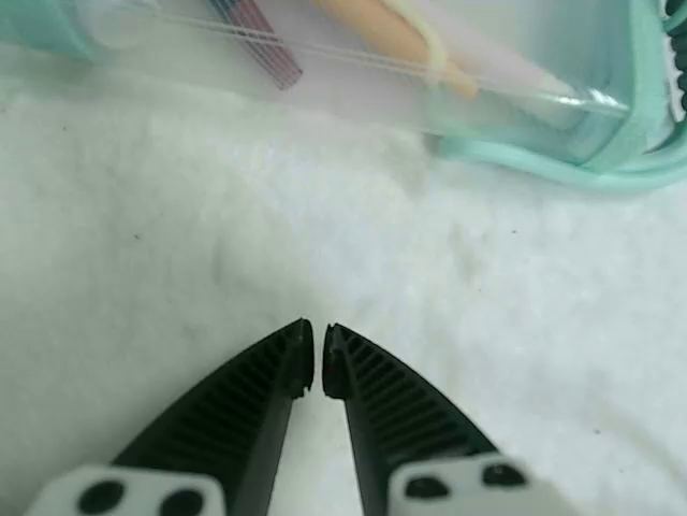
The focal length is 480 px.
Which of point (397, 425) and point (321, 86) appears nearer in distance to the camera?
point (397, 425)

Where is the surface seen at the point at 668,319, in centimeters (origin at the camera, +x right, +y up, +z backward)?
(11.8, -2.3, -18.1)

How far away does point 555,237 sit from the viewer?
0.595ft

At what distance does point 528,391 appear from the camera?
0.18 metres

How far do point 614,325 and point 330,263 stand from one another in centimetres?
10.8

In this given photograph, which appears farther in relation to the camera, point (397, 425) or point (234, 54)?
point (234, 54)

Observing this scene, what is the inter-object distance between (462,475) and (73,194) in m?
0.15

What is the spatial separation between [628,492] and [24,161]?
23.9cm

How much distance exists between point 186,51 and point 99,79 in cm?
3.1

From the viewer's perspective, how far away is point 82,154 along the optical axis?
0.534 feet

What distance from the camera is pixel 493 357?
176 millimetres

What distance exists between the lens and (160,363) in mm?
160

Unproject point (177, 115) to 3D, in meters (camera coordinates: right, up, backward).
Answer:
(-0.060, 0.049, -0.166)

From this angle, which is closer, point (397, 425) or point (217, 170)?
point (397, 425)

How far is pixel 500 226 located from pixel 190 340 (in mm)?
117

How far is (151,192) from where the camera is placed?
0.537ft

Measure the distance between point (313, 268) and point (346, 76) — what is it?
0.07 metres

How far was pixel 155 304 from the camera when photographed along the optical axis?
0.16 metres

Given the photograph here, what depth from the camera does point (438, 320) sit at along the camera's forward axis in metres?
0.17

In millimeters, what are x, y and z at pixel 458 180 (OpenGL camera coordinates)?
(39, 28, -176)

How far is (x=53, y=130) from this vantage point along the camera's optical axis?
0.531ft
